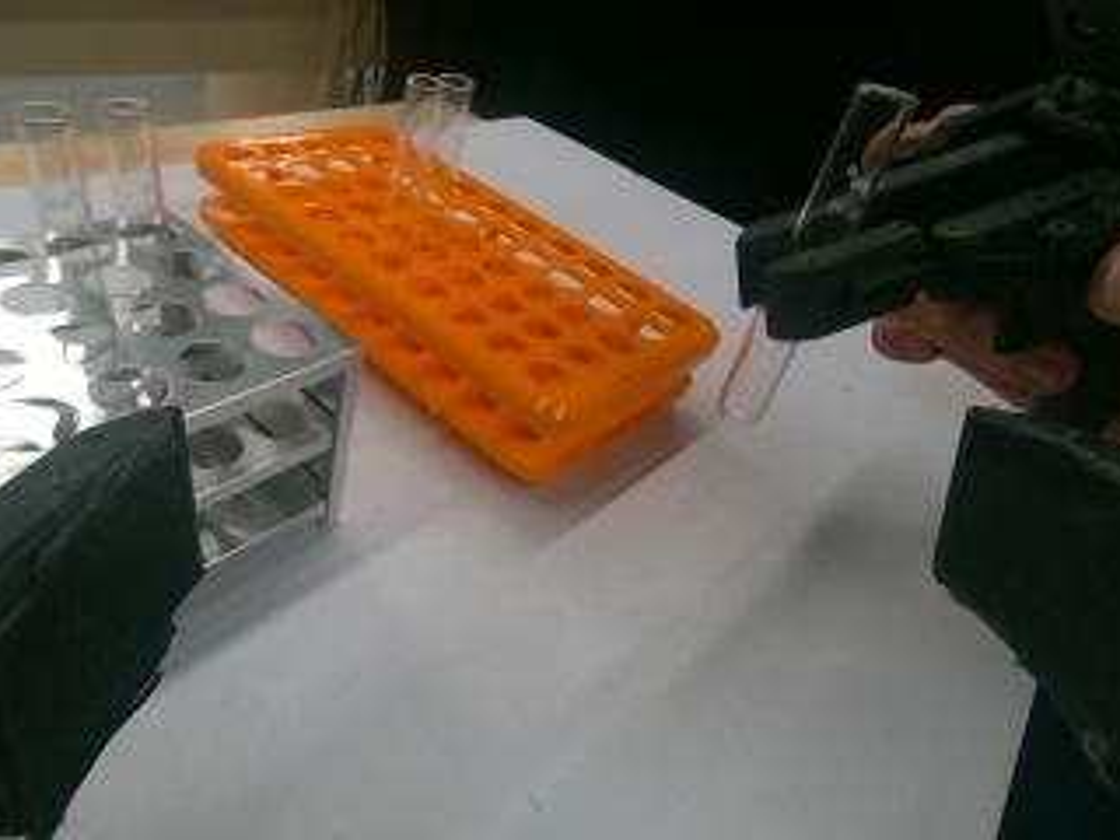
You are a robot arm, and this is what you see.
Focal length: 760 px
the test tube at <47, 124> is the destination; in depth from the camera, the orange rack at <533, 341> goes closer
The way the orange rack at <533, 341> must go, vertically in the frame, to land at the test tube is up.
Relative to the test tube, the orange rack at <533, 341> is on the right in the image.
